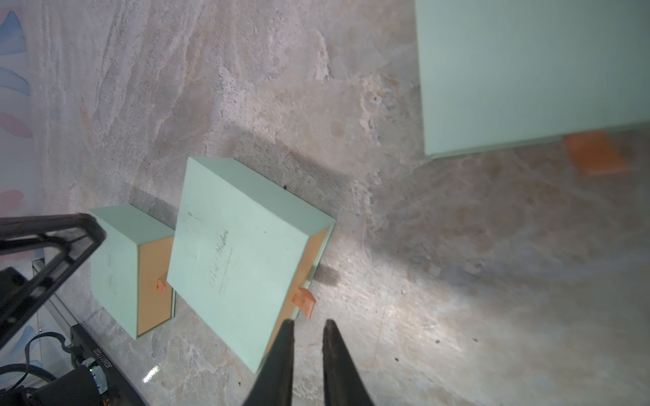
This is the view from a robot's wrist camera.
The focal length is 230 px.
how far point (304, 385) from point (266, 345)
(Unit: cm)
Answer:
~6.2 cm
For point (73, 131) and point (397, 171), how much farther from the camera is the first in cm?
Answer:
~18.1 cm
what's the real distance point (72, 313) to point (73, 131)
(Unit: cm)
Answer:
~28.9 cm
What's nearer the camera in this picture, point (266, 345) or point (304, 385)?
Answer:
point (266, 345)
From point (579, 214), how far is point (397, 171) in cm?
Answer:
~7.0 cm
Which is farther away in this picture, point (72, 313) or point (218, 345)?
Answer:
point (72, 313)
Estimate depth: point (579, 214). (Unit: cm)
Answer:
~9.0 cm
